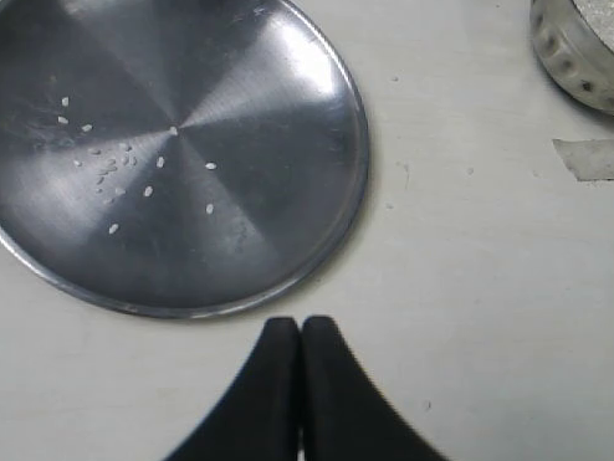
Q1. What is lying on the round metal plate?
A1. Small white grains

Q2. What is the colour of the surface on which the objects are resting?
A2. Off-white

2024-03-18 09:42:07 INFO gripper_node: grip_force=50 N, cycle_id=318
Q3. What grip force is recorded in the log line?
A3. 50 N

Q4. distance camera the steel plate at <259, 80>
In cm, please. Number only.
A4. 32.8

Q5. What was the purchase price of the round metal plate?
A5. The price of the plate cannot be determined from the photo.

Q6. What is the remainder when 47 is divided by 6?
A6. 5

